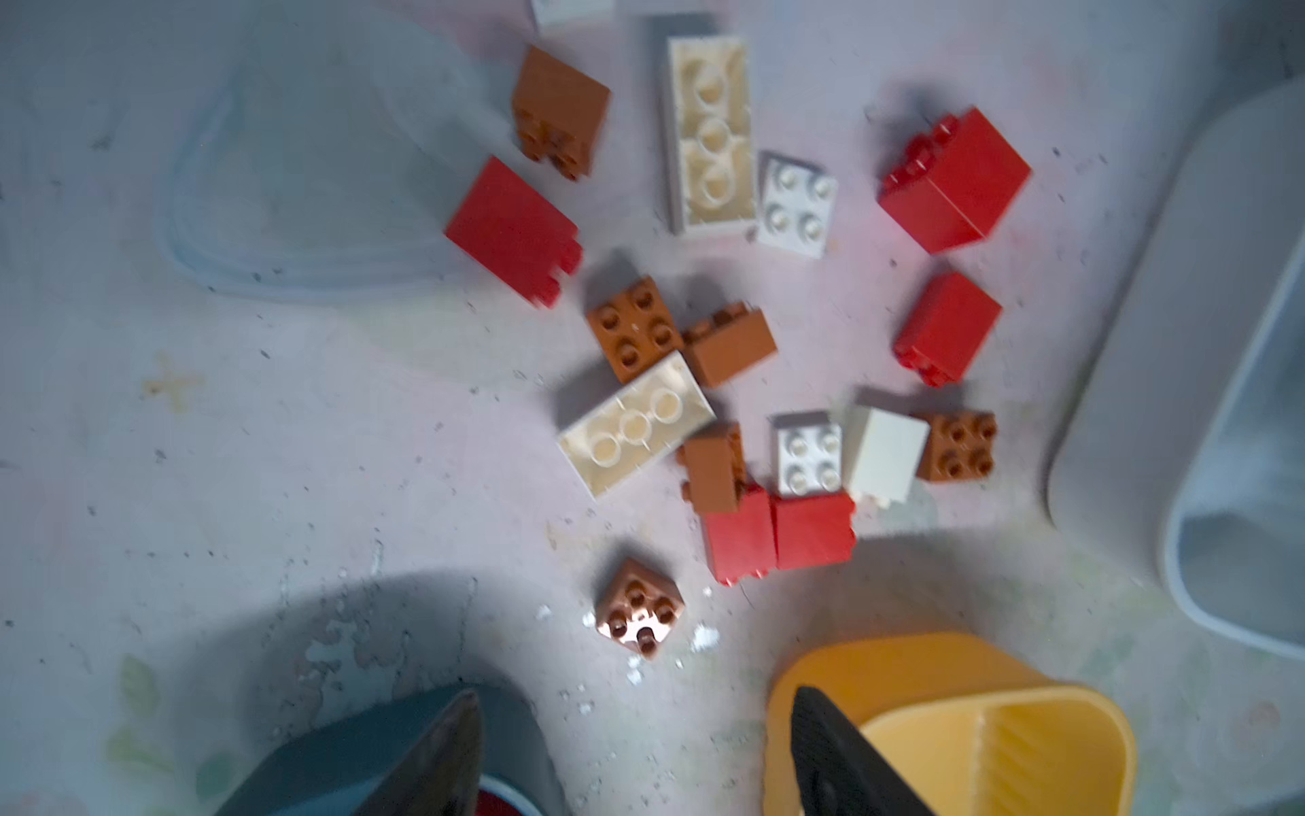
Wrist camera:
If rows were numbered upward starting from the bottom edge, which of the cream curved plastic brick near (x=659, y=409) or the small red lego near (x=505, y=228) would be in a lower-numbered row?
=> The cream curved plastic brick.
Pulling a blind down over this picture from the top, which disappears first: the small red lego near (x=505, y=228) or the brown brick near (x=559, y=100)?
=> The brown brick.
